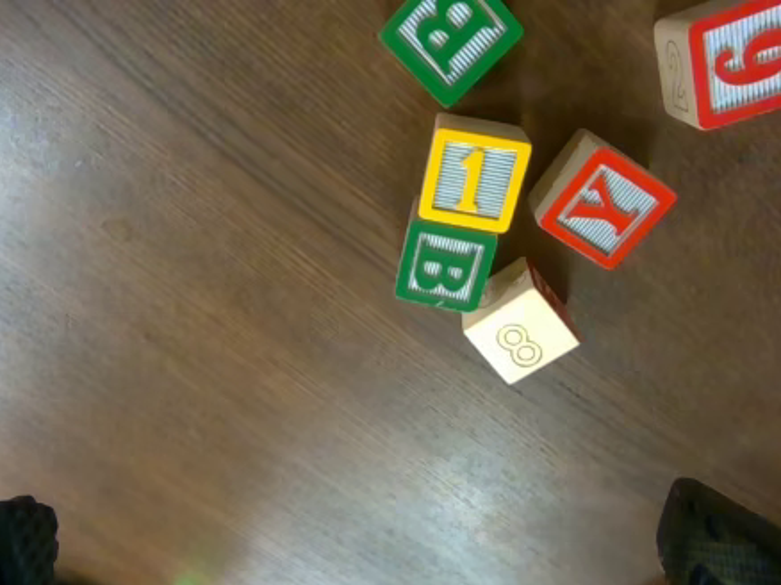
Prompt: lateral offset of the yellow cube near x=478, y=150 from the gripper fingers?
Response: right: 4.4cm

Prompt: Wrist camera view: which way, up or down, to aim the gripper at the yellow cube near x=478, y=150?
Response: up

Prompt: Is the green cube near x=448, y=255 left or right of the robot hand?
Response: right

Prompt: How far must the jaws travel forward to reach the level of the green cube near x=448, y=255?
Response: about 11.6cm

